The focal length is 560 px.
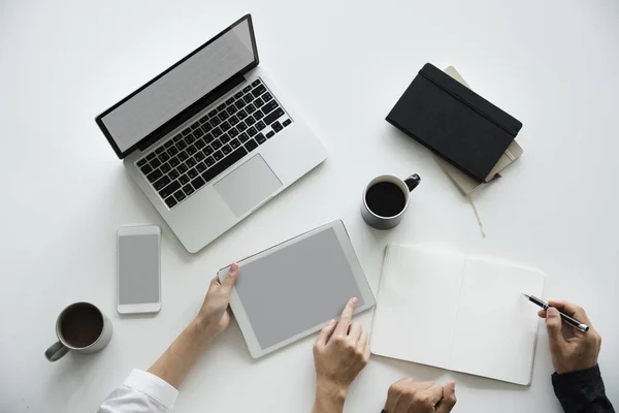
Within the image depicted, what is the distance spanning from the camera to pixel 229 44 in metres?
1.09

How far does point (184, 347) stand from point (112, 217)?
0.32 metres

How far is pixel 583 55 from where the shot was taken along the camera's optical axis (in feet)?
4.17

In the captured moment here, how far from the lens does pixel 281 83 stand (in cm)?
125

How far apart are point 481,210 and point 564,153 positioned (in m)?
0.23

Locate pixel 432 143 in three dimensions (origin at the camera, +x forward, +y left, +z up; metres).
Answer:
(1.20, -0.26, 0.14)

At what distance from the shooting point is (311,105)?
124cm

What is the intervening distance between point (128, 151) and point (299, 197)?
366mm

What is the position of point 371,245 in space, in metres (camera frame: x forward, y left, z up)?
(1.19, -0.13, -0.08)

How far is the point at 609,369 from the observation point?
3.88 ft

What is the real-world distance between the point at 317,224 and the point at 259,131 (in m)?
0.23

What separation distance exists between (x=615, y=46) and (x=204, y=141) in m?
0.95

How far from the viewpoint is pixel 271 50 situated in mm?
1263

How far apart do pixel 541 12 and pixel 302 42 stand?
0.55 m

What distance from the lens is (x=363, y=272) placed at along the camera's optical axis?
1170mm

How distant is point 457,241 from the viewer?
1.19 metres

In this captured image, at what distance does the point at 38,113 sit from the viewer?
4.00ft

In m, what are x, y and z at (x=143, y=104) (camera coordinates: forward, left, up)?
(1.05, 0.31, 0.19)
